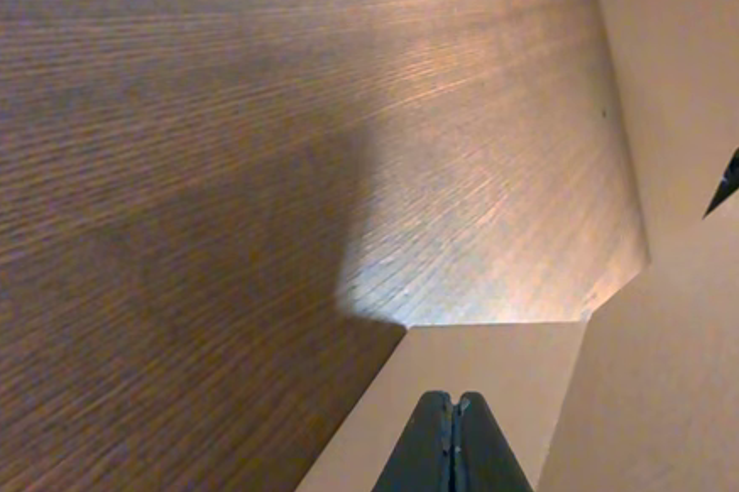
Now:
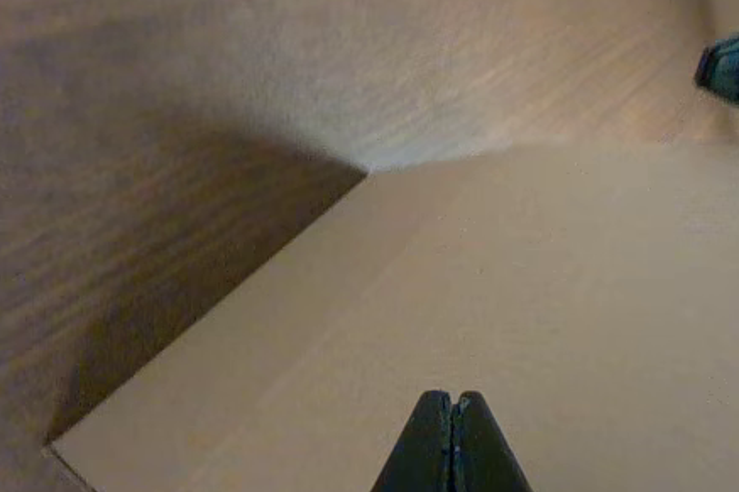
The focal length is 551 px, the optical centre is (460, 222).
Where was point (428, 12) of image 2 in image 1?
[447, 155]
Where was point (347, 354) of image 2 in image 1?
out of view
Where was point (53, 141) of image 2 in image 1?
[129, 342]
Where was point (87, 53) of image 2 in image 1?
[167, 231]
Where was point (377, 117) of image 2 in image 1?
[412, 267]
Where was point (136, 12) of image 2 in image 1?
[214, 180]
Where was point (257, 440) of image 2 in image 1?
out of view
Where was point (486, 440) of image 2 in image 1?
on the gripper
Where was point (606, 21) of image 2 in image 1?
[565, 150]
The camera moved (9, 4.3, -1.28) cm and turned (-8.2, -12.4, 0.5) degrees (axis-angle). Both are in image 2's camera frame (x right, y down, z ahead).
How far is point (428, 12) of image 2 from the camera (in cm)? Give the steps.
Match in image 1: (447, 155)
Lens distortion: small
With the camera's turn undone = (447, 155) rotated by (8.2, 12.4, -0.5) degrees = (568, 70)
Parallax in x = 568 - 428 = 140 px
Pixels from centre = 568 - 460 = 108 px
Depth = (focal length · move right - pixels from centre · move ahead) / parallax = (551 · 9 - 108 · (-1.28)) / 140 = (4959 - (-138.24)) / 140 = 5097.24 / 140 = 36.4 cm
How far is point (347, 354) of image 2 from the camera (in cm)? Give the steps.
Match in image 1: out of view, so can't triangulate
Depth by eye ≈ 17.3 cm
